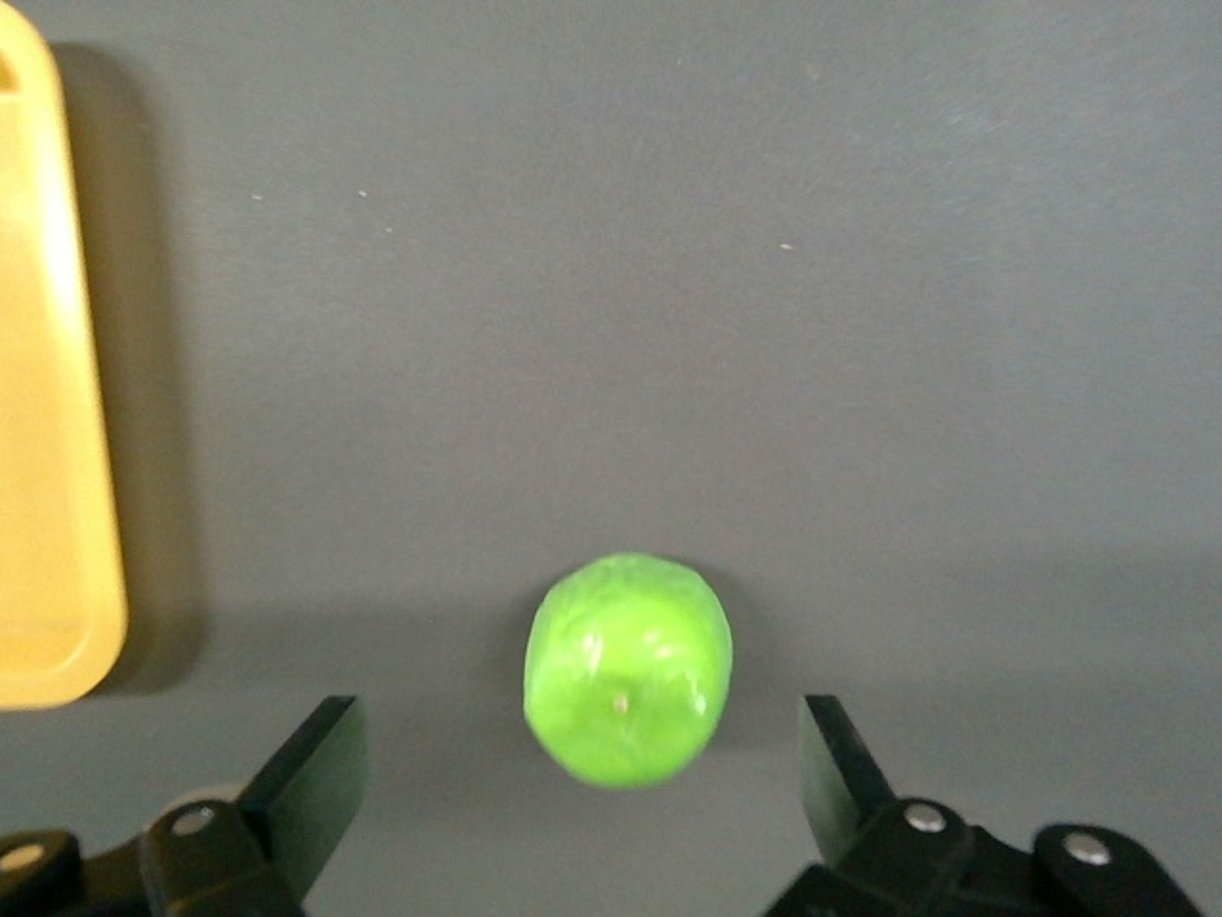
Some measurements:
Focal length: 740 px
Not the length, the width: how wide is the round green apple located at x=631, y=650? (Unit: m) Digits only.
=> 0.066
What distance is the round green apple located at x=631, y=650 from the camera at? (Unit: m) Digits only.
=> 0.229
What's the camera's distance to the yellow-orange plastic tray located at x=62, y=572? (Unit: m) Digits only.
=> 0.308
